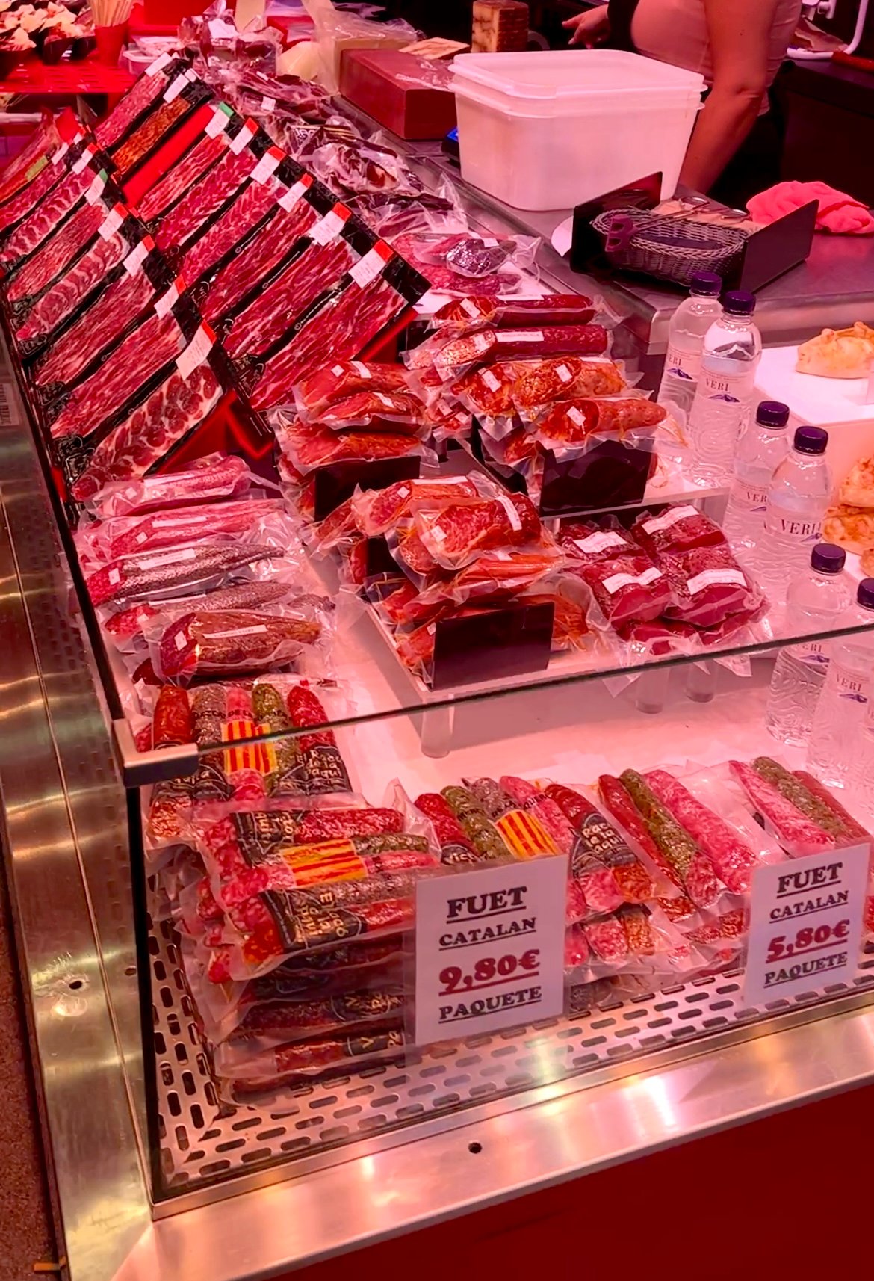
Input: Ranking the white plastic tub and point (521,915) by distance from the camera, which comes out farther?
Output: The white plastic tub
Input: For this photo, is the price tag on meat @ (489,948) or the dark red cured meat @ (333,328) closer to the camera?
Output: The price tag on meat
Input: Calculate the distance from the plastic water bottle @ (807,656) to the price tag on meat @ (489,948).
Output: Approx. 58 cm
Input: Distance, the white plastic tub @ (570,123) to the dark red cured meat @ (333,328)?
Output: Approx. 70 cm
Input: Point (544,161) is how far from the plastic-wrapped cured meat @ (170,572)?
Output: Approx. 118 cm
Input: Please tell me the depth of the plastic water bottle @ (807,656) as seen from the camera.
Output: Approx. 202 cm
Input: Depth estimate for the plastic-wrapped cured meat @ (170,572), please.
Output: Approx. 205 cm
